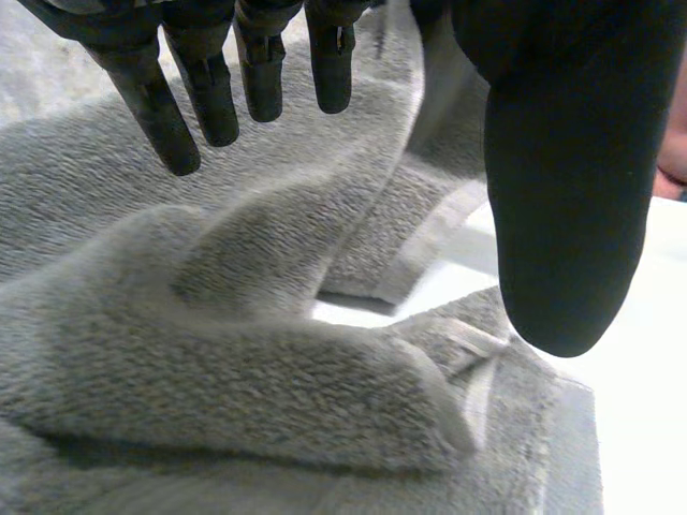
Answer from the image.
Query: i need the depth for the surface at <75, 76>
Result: 62.3 centimeters.
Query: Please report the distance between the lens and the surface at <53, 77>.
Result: 60.7 centimeters.
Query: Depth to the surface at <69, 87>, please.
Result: 62.2 centimeters.
